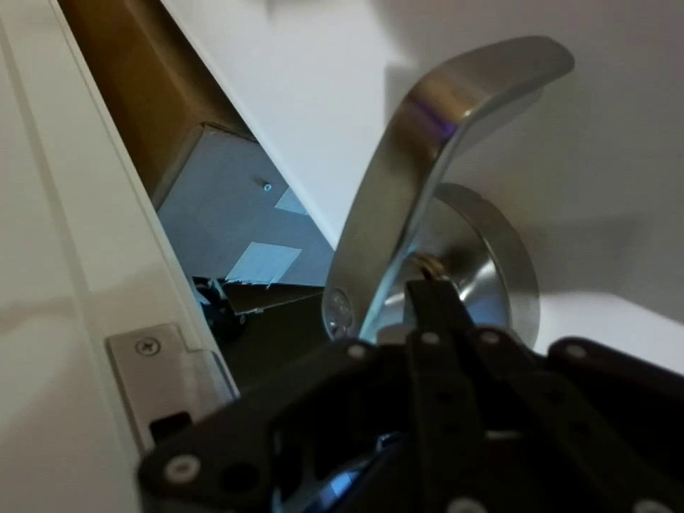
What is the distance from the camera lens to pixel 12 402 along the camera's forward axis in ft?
0.634

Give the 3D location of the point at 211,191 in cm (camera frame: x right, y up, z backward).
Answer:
(-11.2, 5.6, -44.8)

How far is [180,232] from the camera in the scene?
1.512 feet

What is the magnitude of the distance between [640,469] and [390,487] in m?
0.037

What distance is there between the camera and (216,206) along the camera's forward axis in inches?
18.17

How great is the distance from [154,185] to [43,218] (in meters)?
0.167

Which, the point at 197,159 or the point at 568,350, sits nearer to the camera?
the point at 568,350

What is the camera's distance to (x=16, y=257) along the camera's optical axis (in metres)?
0.237

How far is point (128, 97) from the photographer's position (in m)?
0.453

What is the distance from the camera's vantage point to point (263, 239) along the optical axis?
52.8 cm

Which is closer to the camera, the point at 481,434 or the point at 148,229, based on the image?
the point at 481,434

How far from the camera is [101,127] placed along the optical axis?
1.097 ft

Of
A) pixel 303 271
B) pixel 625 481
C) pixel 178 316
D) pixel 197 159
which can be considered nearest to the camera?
pixel 625 481

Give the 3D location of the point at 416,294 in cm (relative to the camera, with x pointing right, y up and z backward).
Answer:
(2.2, -1.1, -15.7)

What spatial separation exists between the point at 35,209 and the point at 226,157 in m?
0.188

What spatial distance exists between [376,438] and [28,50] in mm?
372

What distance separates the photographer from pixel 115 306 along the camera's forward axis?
24.2cm

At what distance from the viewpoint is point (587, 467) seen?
7.8 centimetres

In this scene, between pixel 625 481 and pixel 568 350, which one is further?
pixel 568 350

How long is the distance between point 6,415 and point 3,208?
11.3 cm

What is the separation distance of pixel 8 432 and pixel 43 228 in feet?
0.351

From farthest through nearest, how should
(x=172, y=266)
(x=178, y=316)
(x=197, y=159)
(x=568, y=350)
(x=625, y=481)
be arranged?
1. (x=197, y=159)
2. (x=172, y=266)
3. (x=178, y=316)
4. (x=568, y=350)
5. (x=625, y=481)

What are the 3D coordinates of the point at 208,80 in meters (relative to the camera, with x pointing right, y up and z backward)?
(-0.113, 0.149, -0.441)
